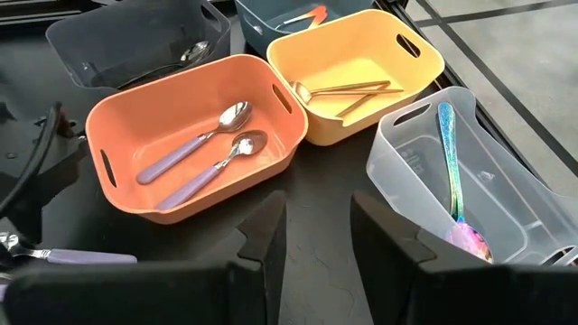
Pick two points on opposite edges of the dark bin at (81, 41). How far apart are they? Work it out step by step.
Actual span: about 21.2 cm
Edges: (62, 61), (223, 15)
Span in pixels = sqrt((223 - 62)^2 + (61 - 15)^2) = 167 px
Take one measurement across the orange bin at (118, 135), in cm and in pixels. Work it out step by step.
Actual span: about 20.9 cm
Edges: (96, 173), (301, 106)
Span in pixels = sqrt((301 - 96)^2 + (173 - 106)^2) = 216 px
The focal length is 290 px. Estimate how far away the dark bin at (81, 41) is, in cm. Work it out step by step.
Depth = focal length * actual span / span in pixels = 290 * 21.2 / 167 = 36.8 cm
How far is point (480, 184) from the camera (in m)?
0.369
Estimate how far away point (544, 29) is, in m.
2.001
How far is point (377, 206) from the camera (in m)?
0.090
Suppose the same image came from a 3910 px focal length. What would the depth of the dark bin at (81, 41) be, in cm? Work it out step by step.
Depth = focal length * actual span / span in pixels = 3910 * 21.2 / 167 = 496.4 cm
